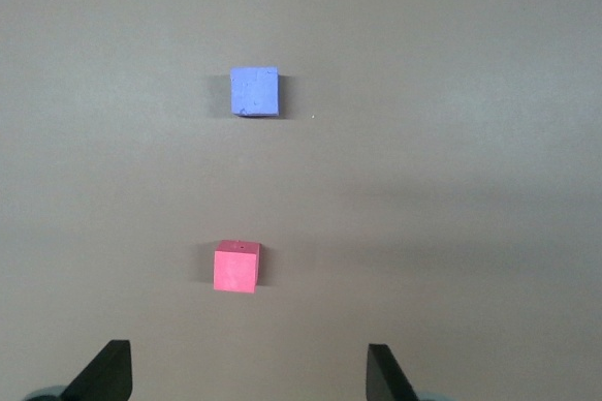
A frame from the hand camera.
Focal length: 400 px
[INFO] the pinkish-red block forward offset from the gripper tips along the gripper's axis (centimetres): 40.3
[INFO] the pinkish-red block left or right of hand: left
